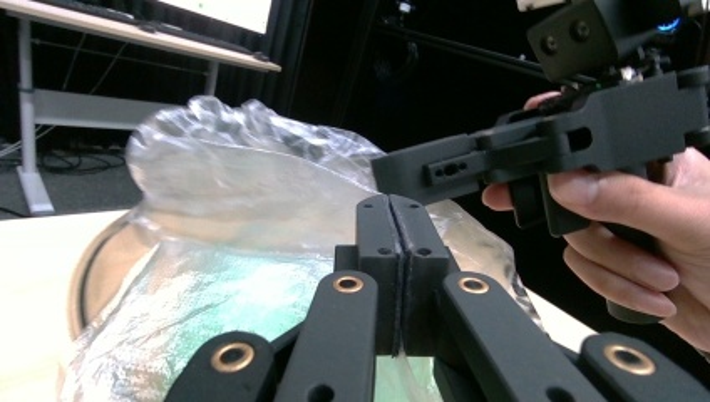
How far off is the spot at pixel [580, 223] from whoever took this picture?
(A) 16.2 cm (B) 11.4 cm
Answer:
A
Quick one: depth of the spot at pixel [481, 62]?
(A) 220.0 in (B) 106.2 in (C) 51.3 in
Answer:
C
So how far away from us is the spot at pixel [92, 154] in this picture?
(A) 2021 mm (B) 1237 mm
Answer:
A
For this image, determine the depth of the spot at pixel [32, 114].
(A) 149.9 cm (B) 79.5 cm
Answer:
A
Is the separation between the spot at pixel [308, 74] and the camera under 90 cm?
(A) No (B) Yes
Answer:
A
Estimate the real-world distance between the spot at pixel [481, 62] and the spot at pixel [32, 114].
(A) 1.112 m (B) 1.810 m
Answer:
B
